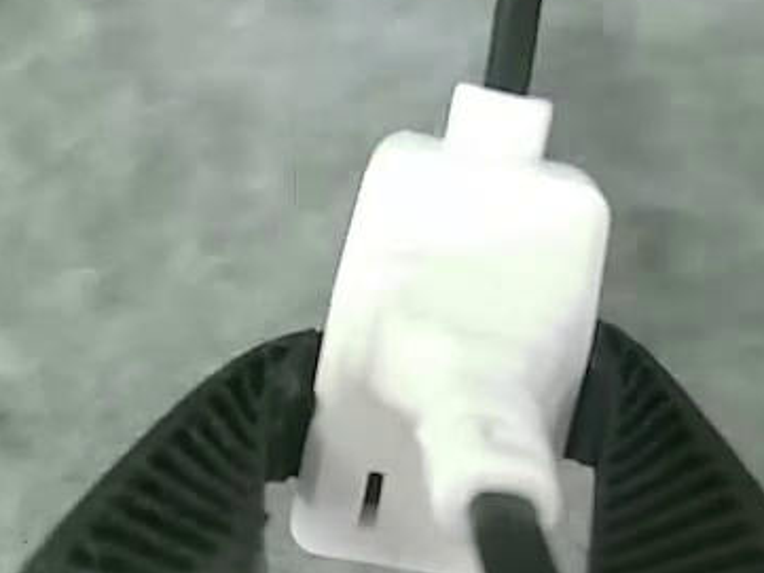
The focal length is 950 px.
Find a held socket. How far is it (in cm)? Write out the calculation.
Pixel: (468, 271)
Opposite edges: (330, 307), (588, 356)
Size in pixels = √((588 - 330)² + (356 - 307)²) = 263 px
True size ≈ 3.2 cm
Distance = focal length · true size / size in pixels = 950 · 3.2 / 263 = 11.6 cm
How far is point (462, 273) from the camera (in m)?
0.115
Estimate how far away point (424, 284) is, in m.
0.115
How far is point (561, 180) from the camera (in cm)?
11.6
